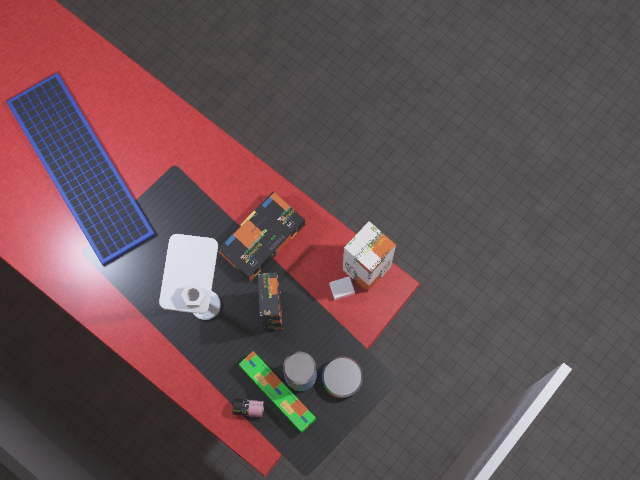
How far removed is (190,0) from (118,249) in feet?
4.449

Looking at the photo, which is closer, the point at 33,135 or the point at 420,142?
the point at 33,135

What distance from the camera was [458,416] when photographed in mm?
3318

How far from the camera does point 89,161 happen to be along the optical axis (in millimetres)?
2552

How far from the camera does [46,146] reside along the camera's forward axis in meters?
2.564

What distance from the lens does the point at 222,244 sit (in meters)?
2.476

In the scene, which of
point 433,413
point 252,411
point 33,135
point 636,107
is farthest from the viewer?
point 636,107

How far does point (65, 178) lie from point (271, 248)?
0.479 metres

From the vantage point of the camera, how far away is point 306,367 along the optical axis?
233.6cm

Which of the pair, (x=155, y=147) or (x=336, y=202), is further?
(x=336, y=202)

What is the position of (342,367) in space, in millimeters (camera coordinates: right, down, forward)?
(46, 263, 2422)

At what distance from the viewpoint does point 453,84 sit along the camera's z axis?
3558 millimetres

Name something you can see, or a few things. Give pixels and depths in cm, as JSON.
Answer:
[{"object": "nut", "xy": [190, 289], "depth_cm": 215.8}]

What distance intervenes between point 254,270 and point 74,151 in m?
0.482

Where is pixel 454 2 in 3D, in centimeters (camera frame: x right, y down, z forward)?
(41.5, -73.2, 362.3)

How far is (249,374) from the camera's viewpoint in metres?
2.416

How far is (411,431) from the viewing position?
3309mm

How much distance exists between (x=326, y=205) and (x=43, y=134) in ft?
3.620
